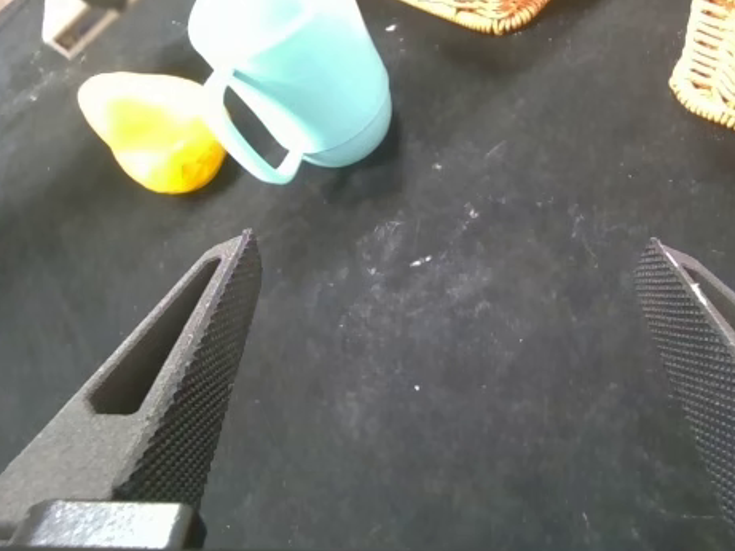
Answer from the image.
- proximity winner the surface at [589, 163] vs the surface at [172, 344]: The surface at [172, 344].
- estimated depth of the surface at [467, 161]: 278mm.
- true distance the surface at [48, 156] to the surface at [47, 193]: 42mm.
- range to the surface at [581, 376]: 209mm.
- Euclidean distance the surface at [635, 320] to the surface at [172, 344]: 185mm.
- farther of the surface at [47, 193] and the surface at [635, 320]: The surface at [47, 193].
- measured depth of the surface at [48, 156]: 441mm.
- line length the surface at [589, 163] to the surface at [581, 376]: 107mm.
